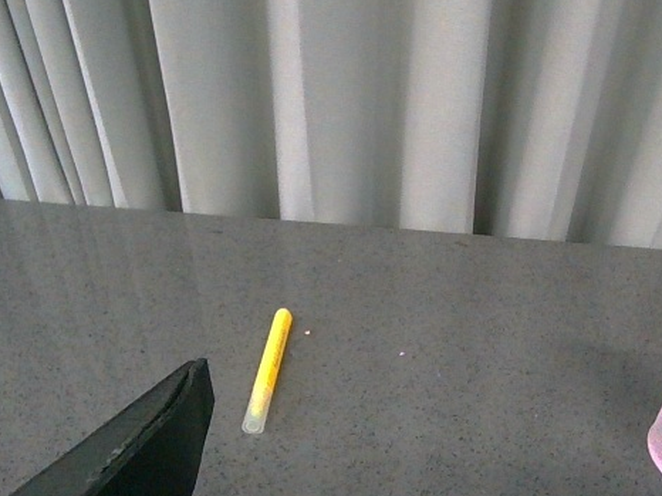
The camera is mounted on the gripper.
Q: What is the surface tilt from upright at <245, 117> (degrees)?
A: 5
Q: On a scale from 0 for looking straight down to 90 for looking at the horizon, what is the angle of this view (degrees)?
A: 60
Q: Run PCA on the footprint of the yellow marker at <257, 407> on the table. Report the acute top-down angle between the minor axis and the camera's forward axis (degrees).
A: 83
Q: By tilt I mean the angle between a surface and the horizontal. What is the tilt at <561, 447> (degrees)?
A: 0
